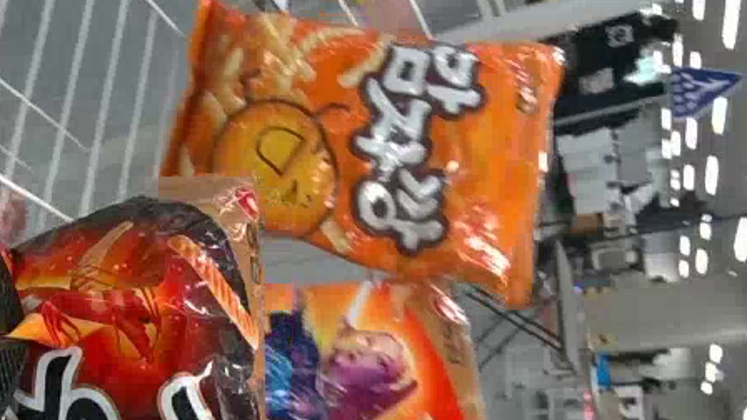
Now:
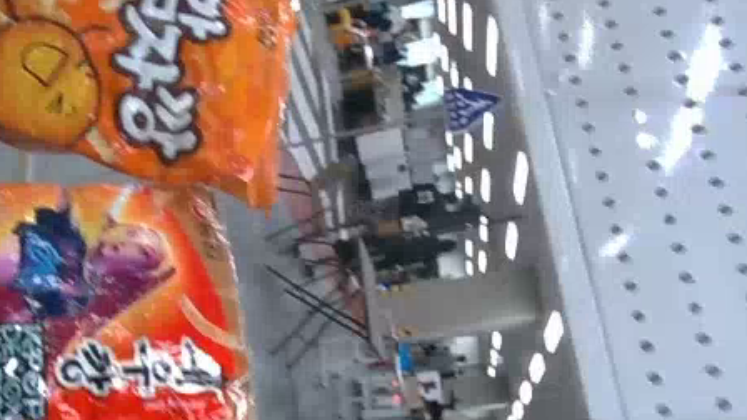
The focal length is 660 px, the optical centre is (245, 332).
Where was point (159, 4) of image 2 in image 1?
[404, 75]
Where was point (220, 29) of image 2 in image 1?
[474, 99]
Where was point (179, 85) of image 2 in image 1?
[424, 167]
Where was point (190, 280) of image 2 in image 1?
[433, 395]
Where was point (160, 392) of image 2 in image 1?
out of view
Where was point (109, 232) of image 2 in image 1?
[345, 339]
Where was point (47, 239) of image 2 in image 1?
[280, 349]
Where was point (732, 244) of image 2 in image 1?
out of view
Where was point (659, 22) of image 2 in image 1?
out of view
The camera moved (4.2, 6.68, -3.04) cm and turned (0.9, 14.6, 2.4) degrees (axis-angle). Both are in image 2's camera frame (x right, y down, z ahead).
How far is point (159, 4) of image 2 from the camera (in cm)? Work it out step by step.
Same point in image 1: (404, 75)
Lens distortion: small
Corrected for the turn = (404, 75) rotated by (-0.9, -14.6, -2.4) degrees = (222, 91)
Shift in y = 91 - 4 = 87 px
Pixels from centre = 91 - 332 = -241 px
Depth = (focal length * move down - pixels from centre * move ahead) / shift = (660 * 6.68 - (-241) * (-3.04)) / 87 = (4408.8 - 732.64) / 87 = 3676.16 / 87 = 42.3 cm
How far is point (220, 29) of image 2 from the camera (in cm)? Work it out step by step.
Same point in image 1: (474, 99)
Lens distortion: small
Corrected for the turn = (474, 99) rotated by (-0.9, -14.6, -2.4) degrees = (288, 117)
Shift in y = 117 - 29 = 88 px
Pixels from centre = 117 - 332 = -215 px
Depth = (focal length * move down - pixels from centre * move ahead) / shift = (660 * 6.68 - (-215) * (-3.04)) / 88 = (4408.8 - 653.6) / 88 = 3755.2 / 88 = 42.7 cm
